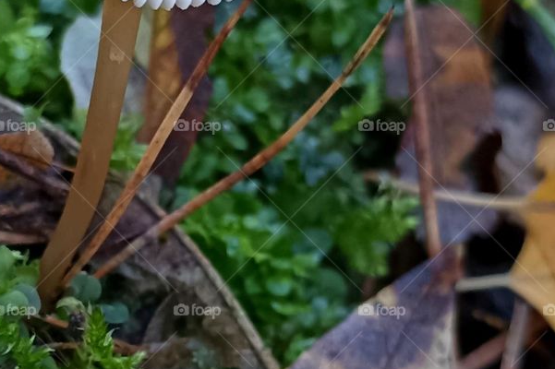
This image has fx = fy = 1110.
Estimate the distance from the camera to the mushroom stem. Roughly is fine. Spell it out.
Answer: Nine centimetres
How far away does the spot at x=259, y=314 sit from the point where this was shot? Roughly is fine. Spell it out.
Answer: Eleven centimetres
If I drew a straight line from the mushroom stem seen at x=94, y=139 to the spot at x=47, y=58, how long would it be? Roughly is fine. Spell it out.
Answer: Two centimetres
does the camera sit more than 17 centimetres from the spot at x=426, y=292
Answer: No
how far away is the spot at x=47, y=58 from the camera in this shot
Roughly is fine. Spell it out.
Answer: Eleven centimetres
Need depth of the spot at x=234, y=366 from the camera. Roughly is fine. Spell it out.
Answer: Ten centimetres
The spot at x=426, y=292 from the spot at x=234, y=366, distance? Roughly is fine. Spell it out.
Answer: Two centimetres
